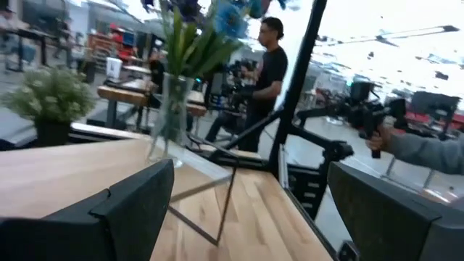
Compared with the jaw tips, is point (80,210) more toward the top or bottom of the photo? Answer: bottom
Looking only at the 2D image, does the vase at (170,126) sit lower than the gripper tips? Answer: no
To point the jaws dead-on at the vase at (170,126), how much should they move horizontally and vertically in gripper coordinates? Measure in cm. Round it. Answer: left by 11 cm; down by 6 cm
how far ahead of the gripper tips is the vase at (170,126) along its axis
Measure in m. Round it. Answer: 0.26 m
